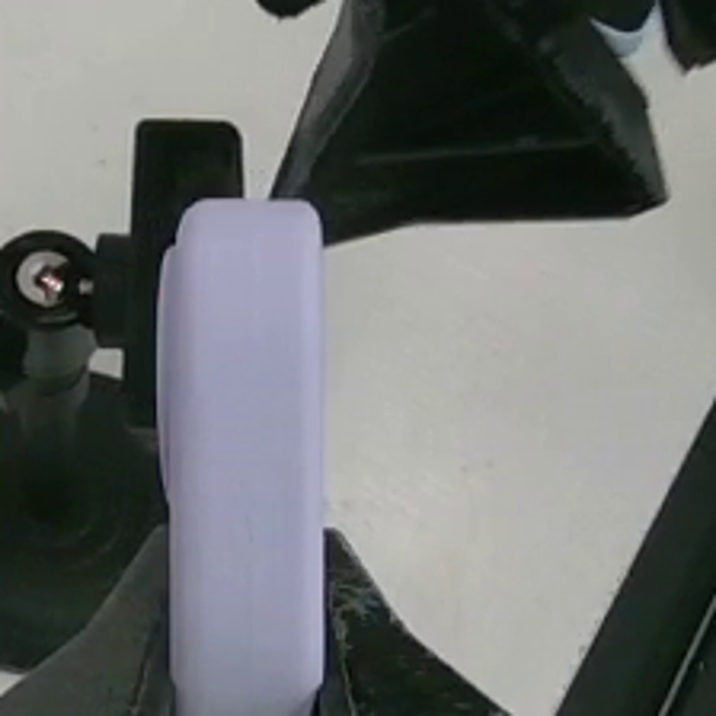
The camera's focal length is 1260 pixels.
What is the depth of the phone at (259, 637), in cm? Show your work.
Real span ≈ 1.2 cm
Opposite edges: (171, 637), (324, 637)
Span in pixels = 324 − 171 = 153 px
Depth = focal length × real span / span in pixels = 1260 × 1.2 / 153 = 9.9 cm
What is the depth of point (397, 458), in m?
0.474
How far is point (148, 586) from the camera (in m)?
0.120
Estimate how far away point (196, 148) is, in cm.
28.4
